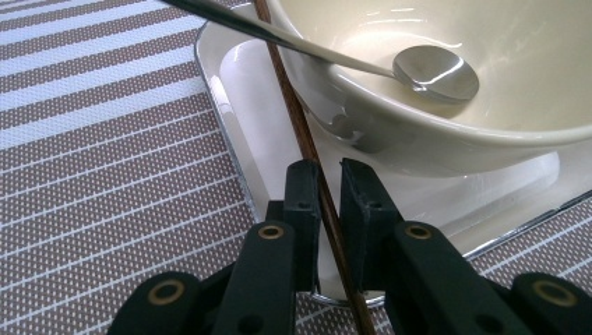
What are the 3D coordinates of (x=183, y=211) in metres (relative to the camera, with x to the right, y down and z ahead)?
(-0.047, 0.019, 0.125)

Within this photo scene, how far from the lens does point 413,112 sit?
6.7 centimetres

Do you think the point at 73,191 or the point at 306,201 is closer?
the point at 306,201

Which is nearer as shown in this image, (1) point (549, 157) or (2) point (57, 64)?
(1) point (549, 157)

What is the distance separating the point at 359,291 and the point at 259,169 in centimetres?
6.9

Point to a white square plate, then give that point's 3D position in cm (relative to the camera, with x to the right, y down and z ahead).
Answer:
[231,77], at (-3.3, -4.6, 15.5)

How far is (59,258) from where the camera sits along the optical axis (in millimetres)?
116

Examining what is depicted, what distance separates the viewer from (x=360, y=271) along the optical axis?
0.250 feet

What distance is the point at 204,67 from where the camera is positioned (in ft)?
0.487

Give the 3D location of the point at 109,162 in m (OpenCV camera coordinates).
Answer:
(-0.083, -0.002, 0.134)

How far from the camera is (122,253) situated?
4.62 inches

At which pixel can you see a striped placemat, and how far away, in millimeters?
(105, 173), 132 millimeters

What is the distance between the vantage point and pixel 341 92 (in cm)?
7.5

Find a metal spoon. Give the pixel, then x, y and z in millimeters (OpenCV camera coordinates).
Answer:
[436,73], at (65, -43, 139)

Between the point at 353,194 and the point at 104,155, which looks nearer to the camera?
the point at 353,194

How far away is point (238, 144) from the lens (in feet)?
0.450

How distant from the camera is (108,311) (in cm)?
10.8

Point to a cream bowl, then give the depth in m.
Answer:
[448, 133], 0.067 m

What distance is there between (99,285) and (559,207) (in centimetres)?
19.0

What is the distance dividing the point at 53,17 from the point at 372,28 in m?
0.181

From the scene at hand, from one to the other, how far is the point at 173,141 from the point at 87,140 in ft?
0.131

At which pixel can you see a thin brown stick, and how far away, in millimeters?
(307, 144), 107 millimeters
